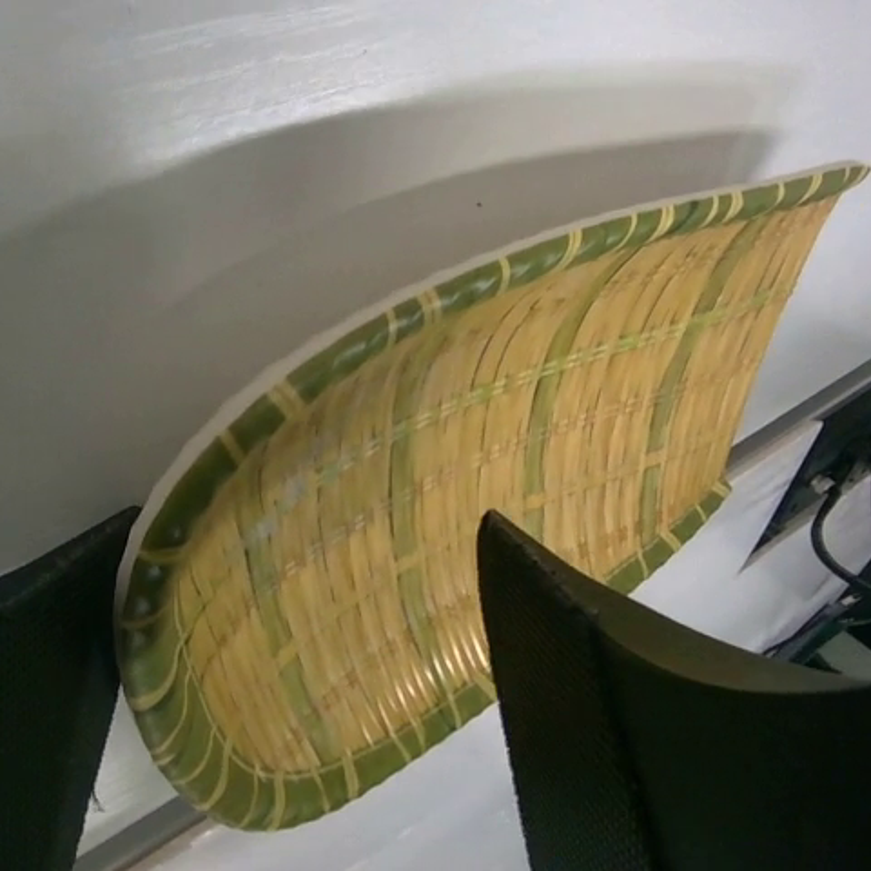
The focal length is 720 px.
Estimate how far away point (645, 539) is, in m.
0.246
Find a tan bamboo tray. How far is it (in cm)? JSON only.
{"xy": [557, 385], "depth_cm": 19.2}
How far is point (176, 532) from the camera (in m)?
0.107
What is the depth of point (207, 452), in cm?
10.1
